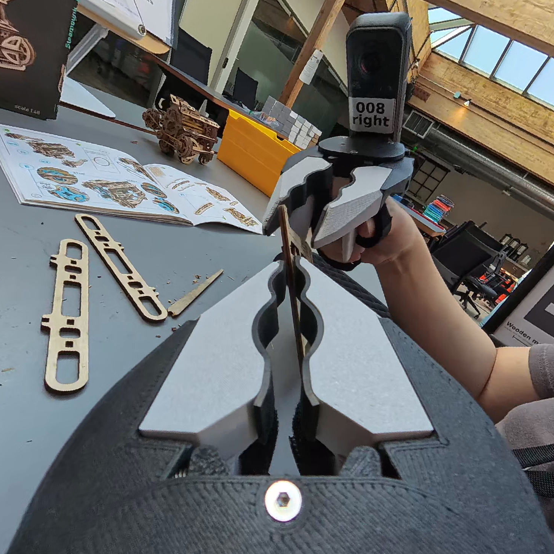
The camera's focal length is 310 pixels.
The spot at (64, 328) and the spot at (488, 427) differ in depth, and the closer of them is the spot at (488, 427).
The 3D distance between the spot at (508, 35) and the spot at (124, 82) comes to 4793mm.
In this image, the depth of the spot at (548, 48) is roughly 3245mm.
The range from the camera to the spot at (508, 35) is 3452mm.
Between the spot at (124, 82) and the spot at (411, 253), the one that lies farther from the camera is the spot at (124, 82).
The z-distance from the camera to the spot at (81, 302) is 190mm.
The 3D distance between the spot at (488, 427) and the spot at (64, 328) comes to 193mm.
